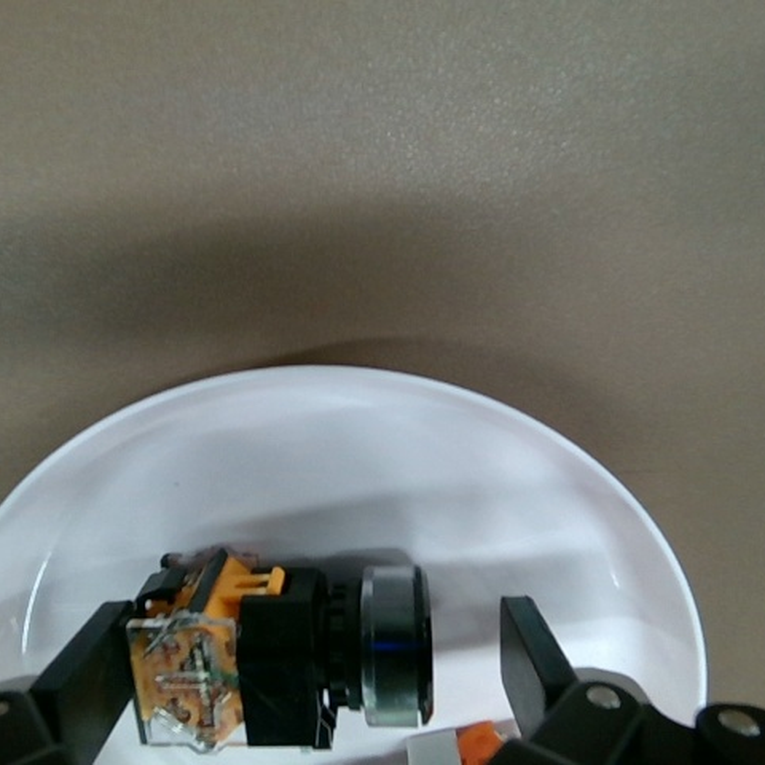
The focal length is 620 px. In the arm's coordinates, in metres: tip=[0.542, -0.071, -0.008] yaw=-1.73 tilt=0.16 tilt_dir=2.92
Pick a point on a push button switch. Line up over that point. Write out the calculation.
Push button switch: pixel (278, 671)
Spot straight below the gripper: (318, 609)
Offset right in the picture: about -0.007 m
Offset up in the picture: about 0.005 m, after correcting for the viewing angle (in raw pixels, the point is below the landing spot)
Picture right, in the arm's axes = (cos(yaw), sin(yaw)) = (cos(-1.73), sin(-1.73)) = (-0.159, -0.987)
Picture up, in the arm's axes = (-sin(yaw), cos(yaw)) = (0.987, -0.159)
Move = offset right * picture right + offset up * picture up = -0.007 * (-0.159, -0.987) + 0.005 * (0.987, -0.159) = (0.006, 0.006) m
New position = tip + move = (0.542, -0.071) + (0.006, 0.006) = (0.548, -0.065) m
Distance to move = sqrt(0.006^2 + 0.006^2) = 0.008 m
Lined up before moving (within 0.02 m)? 0.008 < 0.02, so yes
